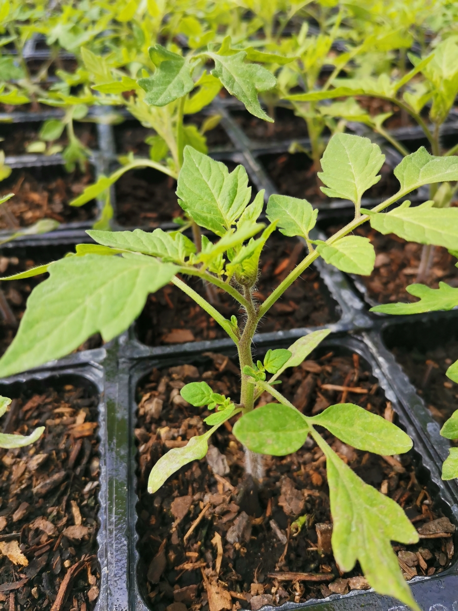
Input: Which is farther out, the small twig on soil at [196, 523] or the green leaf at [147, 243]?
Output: The small twig on soil is the farther one.
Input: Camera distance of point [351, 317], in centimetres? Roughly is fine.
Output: Around 19 centimetres.
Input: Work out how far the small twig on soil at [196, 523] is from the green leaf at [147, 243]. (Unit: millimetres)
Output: 76 millimetres
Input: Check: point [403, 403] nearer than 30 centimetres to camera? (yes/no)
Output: Yes
